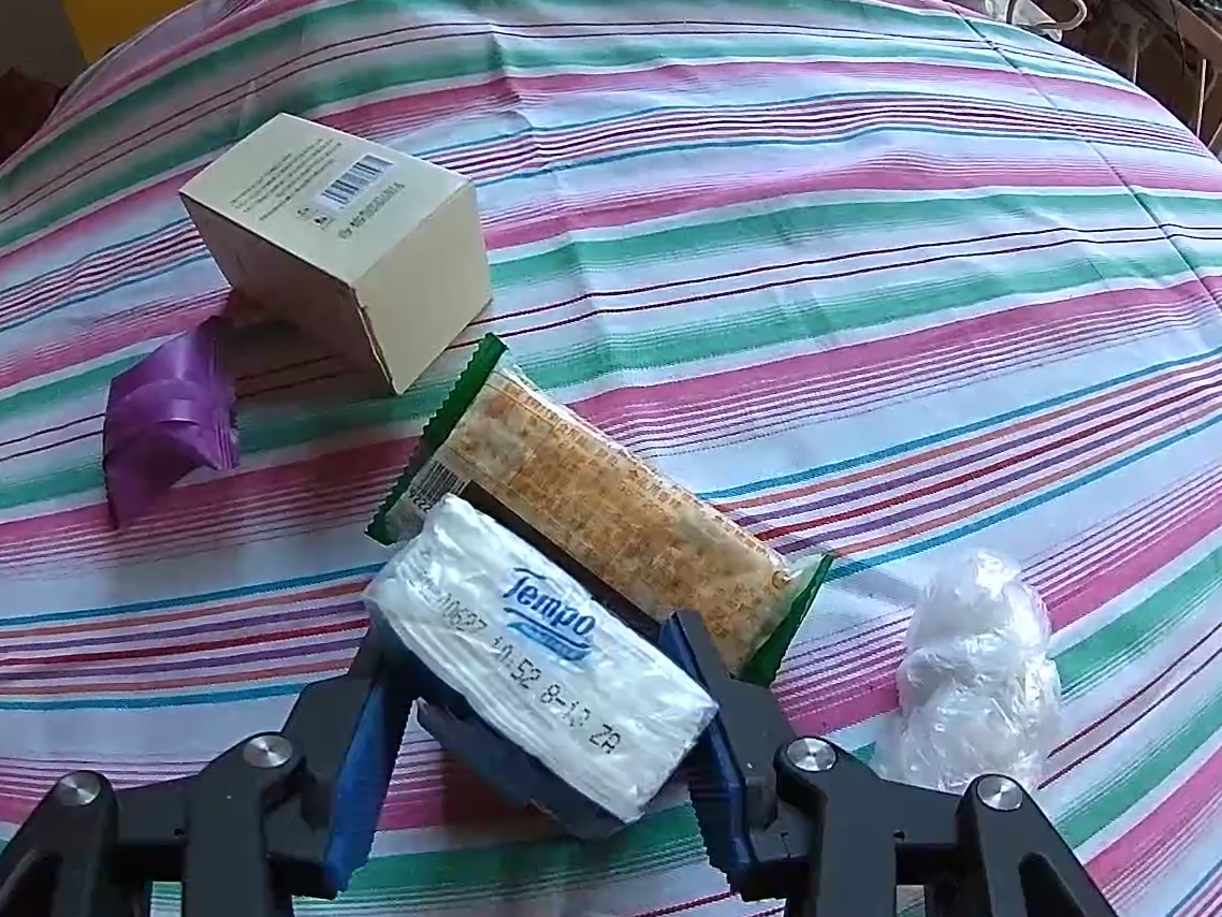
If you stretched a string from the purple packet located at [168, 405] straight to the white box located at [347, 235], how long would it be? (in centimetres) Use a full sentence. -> In the real scene, the purple packet located at [168, 405] and the white box located at [347, 235] are separated by 7.1 centimetres, point to point.
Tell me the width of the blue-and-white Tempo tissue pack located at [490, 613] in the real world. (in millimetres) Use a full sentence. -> To grasp the blue-and-white Tempo tissue pack located at [490, 613], the gripper must open about 23 millimetres.
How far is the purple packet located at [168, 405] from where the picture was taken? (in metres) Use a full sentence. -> The camera is separated from the purple packet located at [168, 405] by 0.170 metres.
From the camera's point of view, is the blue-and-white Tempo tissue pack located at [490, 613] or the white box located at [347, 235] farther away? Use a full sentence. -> Of the white box located at [347, 235] and the blue-and-white Tempo tissue pack located at [490, 613], the more distant from the viewpoint is the white box.
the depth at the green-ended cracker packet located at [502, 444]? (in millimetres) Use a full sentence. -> The distance from the camera to the green-ended cracker packet located at [502, 444] is 159 millimetres.
